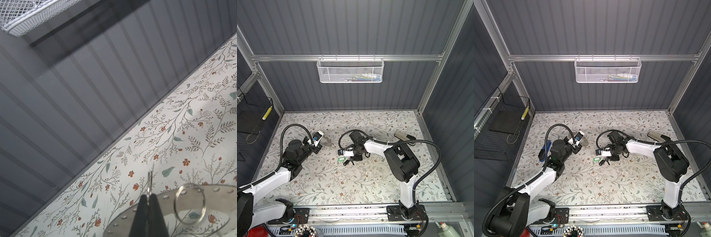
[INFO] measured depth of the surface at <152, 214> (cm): 7.5
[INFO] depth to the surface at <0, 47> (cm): 39.9
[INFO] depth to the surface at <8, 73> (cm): 42.0
